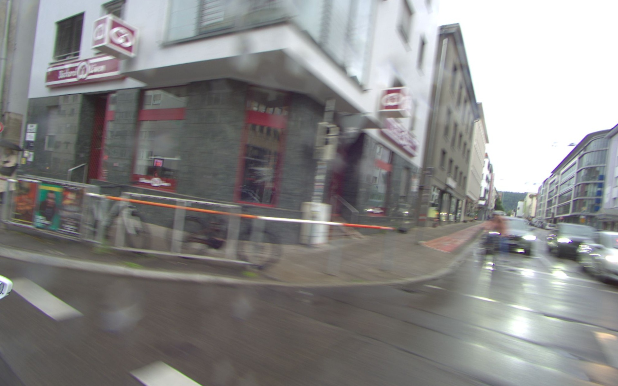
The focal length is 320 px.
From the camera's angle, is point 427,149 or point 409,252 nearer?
point 409,252

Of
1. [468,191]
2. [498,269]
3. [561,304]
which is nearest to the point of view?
[561,304]

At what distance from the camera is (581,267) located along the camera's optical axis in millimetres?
11227

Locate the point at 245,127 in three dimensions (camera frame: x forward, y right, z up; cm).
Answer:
(793, -161, 178)

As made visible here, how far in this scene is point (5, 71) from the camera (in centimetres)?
1580

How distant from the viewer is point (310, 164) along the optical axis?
8.49 meters

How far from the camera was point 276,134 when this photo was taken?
561 inches

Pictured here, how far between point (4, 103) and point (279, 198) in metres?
17.1

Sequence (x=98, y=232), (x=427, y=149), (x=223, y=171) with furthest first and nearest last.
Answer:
1. (x=427, y=149)
2. (x=223, y=171)
3. (x=98, y=232)

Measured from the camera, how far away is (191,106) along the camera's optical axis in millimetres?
8338

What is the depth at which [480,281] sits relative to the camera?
23.8 ft

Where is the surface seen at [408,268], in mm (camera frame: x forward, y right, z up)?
(7464, 2306, -1517)

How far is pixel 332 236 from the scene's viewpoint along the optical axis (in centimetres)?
982

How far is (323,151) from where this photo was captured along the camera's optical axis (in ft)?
26.0

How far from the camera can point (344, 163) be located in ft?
39.2

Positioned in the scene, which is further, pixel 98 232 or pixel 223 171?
pixel 223 171

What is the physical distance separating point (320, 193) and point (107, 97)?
951cm

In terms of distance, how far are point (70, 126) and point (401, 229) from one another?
47.6 feet

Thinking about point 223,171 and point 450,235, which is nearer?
point 223,171

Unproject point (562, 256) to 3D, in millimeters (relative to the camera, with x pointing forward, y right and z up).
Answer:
(15098, 12002, -2526)

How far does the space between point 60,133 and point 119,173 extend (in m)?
4.76

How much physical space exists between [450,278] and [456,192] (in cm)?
2729

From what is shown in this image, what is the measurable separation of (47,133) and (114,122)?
5526mm
